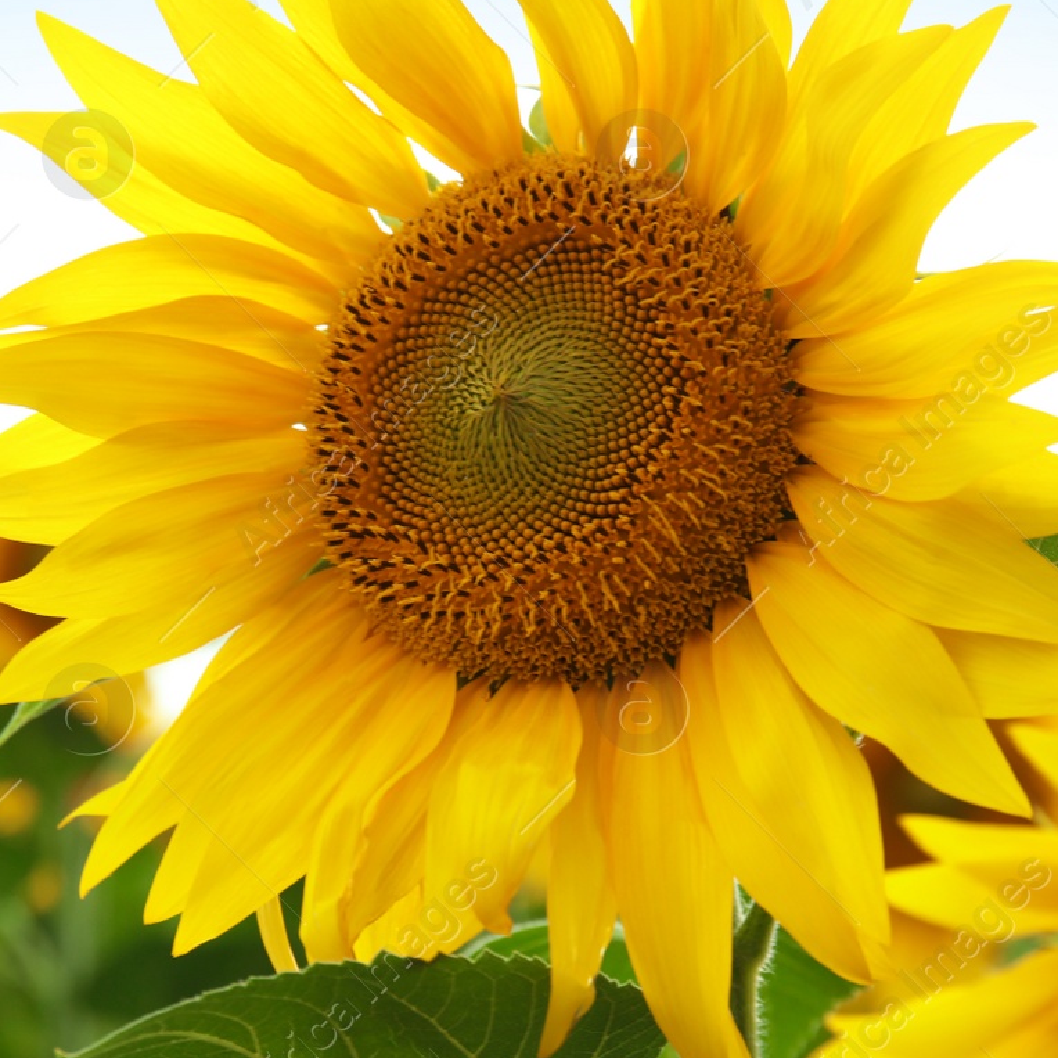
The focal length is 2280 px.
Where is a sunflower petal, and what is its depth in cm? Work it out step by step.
Location: (881, 676)
Edge pixels: (752, 554), (1026, 813)
Span in pixels = sqrt((1026 - 752)**2 + (813 - 554)**2) = 377 px
Real span ~ 6.5 cm
Distance from the camera = focal length * real span / span in pixels = 2280 * 6.5 / 377 = 39.3 cm
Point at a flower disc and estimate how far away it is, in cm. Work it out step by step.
Location: (553, 424)
Edge pixels: (490, 680), (615, 166)
Span in pixels = sqrt((615 - 490)**2 + (680 - 166)**2) = 529 px
Real span ~ 10.4 cm
Distance from the camera = focal length * real span / span in pixels = 2280 * 10.4 / 529 = 44.8 cm
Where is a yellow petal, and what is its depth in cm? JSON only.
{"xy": [679, 904], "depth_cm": 39.1}
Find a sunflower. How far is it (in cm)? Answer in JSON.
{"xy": [542, 435], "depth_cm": 45.0}
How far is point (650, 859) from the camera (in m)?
0.399
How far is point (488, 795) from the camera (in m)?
0.407
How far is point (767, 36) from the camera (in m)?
0.400
